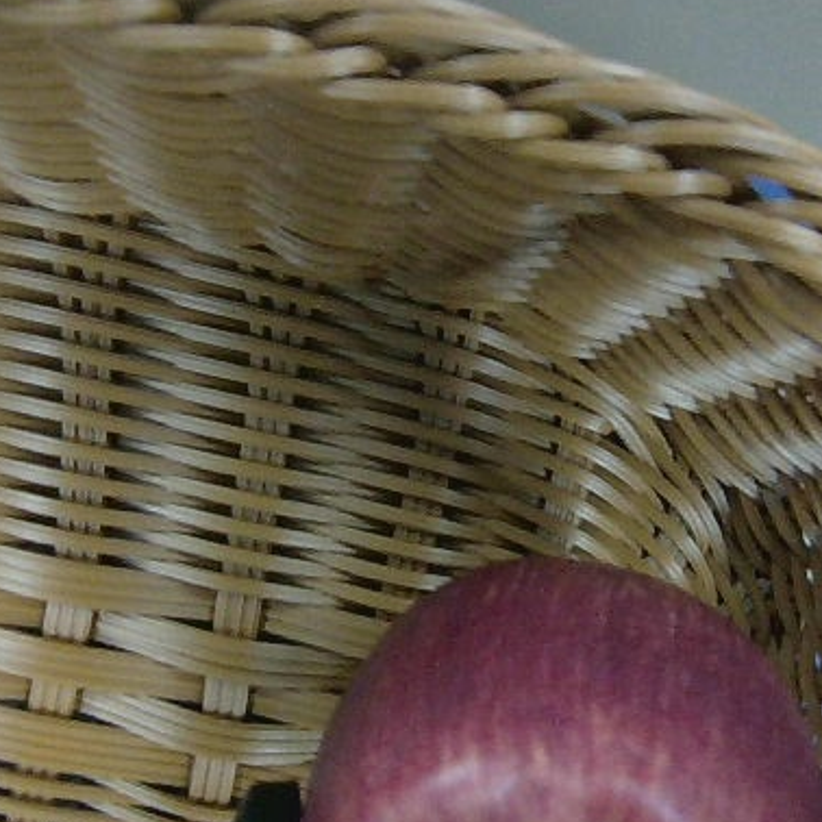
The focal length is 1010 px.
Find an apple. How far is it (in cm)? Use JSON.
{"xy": [568, 777], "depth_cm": 11.5}
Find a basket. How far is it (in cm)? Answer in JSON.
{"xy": [244, 290], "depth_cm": 19.0}
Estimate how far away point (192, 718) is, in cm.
20.2
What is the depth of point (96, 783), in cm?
20.4
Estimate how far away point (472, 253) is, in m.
0.170
